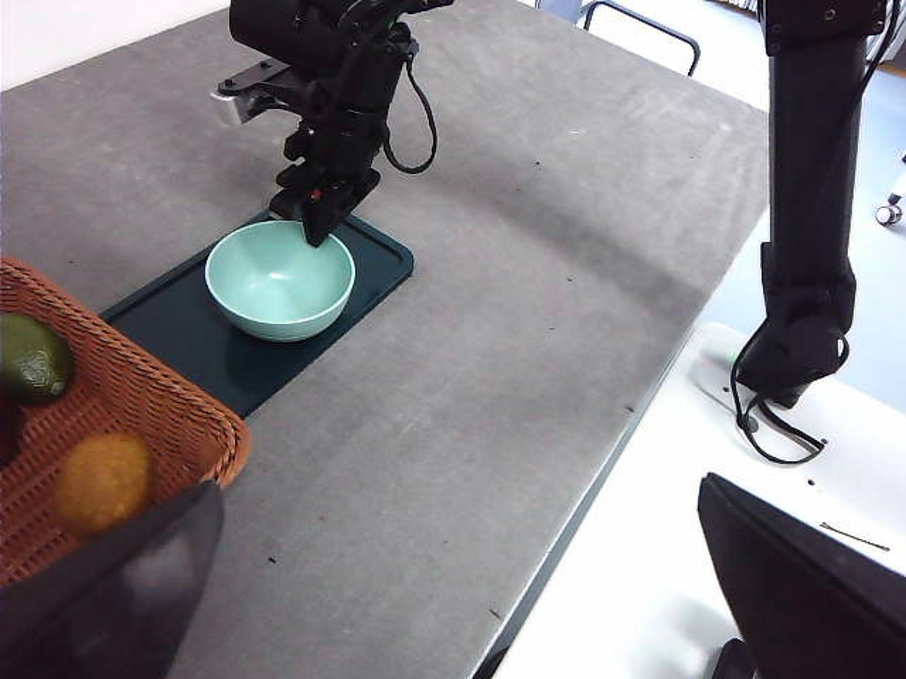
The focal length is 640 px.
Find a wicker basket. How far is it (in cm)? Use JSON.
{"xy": [171, 410], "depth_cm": 46.2}
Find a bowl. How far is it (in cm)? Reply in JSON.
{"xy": [279, 277], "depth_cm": 60.0}
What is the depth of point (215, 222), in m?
0.653
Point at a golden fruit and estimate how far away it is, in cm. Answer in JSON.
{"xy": [104, 483], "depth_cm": 41.2}
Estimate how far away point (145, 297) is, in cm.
57.3
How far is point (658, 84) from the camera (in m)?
0.959
